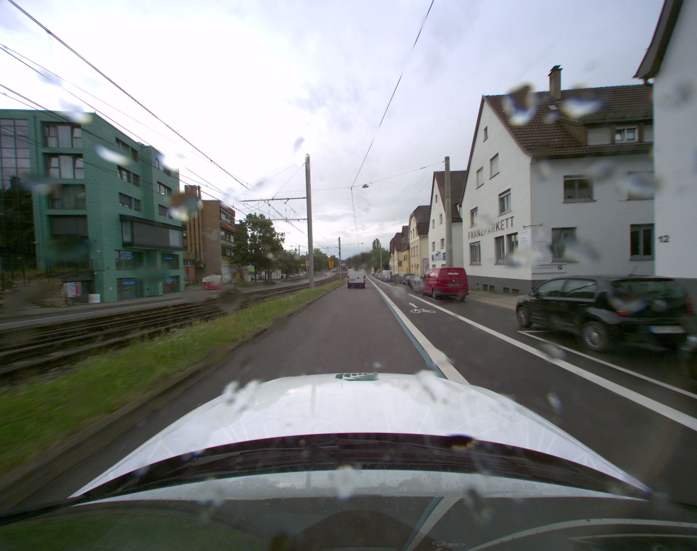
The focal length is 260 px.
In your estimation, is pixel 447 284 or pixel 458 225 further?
pixel 458 225

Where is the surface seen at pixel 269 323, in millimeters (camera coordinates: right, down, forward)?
(-2541, 1489, 7931)

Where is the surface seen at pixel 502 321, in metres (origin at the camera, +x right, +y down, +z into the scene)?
(4.76, 1.48, 8.30)

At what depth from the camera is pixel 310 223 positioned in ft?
65.3

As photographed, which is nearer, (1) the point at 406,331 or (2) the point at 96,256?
(1) the point at 406,331

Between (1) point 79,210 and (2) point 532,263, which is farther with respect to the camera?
(1) point 79,210

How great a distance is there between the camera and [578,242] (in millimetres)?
14020

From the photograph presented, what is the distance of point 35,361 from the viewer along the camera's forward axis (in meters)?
5.15

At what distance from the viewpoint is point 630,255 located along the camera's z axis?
543 inches

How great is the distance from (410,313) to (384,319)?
1655mm

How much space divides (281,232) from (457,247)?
4563 centimetres

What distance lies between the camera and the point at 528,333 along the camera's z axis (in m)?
6.56

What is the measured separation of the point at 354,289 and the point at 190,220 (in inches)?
1457

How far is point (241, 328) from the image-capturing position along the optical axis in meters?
6.78

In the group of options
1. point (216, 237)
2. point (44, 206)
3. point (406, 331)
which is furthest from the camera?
point (216, 237)

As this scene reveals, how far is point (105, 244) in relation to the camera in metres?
25.8

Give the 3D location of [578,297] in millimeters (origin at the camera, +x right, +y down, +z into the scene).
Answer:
(4769, 489, 5525)

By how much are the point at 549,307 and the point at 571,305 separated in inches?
28.2

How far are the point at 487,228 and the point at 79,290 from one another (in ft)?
99.9

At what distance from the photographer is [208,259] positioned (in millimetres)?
48401

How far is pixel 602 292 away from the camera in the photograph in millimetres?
4965

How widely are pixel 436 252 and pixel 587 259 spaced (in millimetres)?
19670

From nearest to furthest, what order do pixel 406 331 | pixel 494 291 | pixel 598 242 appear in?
1. pixel 406 331
2. pixel 598 242
3. pixel 494 291
